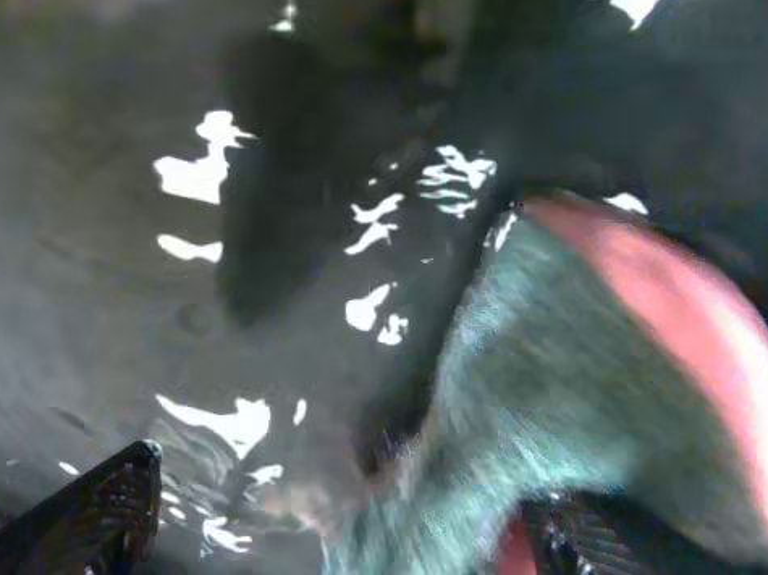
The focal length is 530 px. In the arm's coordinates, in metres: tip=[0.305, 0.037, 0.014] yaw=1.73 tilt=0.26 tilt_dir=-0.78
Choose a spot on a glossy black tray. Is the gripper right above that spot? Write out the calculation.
Glossy black tray: at (68, 236)
Where the gripper would land: (360, 393)
Error right in the image ≈ -0.061 m
Error up in the image ≈ 0.030 m
Image right, in the arm's axes = (cos(yaw), sin(yaw)) = (cos(1.73), sin(1.73)) = (-0.159, 0.987)
Image up, in the arm's axes = (-sin(yaw), cos(yaw)) = (-0.987, -0.159)
Move = error right × image right + error up × image up = -0.061 × (-0.159, 0.987) + 0.030 × (-0.987, -0.159) = (-0.020, -0.065) m
New position = tip + move = (0.305, 0.037) + (-0.020, -0.065) = (0.285, -0.028) m
Distance to move = √((-0.020)² + (-0.065)²) = 0.068 m
Lined up (within 0.02 m)? 0.068 ≥ 0.02, so no
